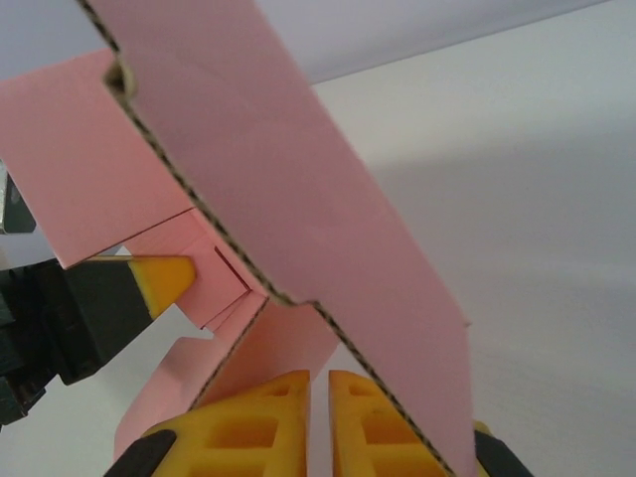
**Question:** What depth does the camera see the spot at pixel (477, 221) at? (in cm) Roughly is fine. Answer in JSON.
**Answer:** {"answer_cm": 27}

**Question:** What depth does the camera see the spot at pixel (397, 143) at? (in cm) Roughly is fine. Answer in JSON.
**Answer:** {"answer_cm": 38}

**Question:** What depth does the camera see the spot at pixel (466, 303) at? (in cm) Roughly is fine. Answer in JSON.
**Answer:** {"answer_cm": 24}

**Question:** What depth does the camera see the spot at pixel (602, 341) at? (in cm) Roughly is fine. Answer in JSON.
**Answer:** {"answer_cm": 19}

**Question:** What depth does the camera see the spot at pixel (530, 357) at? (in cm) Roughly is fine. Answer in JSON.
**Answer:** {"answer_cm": 20}

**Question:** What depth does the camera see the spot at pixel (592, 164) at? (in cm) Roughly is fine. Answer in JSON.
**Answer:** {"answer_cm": 24}

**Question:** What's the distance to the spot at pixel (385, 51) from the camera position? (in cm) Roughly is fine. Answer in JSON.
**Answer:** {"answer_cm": 52}

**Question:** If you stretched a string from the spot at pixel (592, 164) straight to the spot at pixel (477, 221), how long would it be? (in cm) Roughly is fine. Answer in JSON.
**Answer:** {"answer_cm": 8}

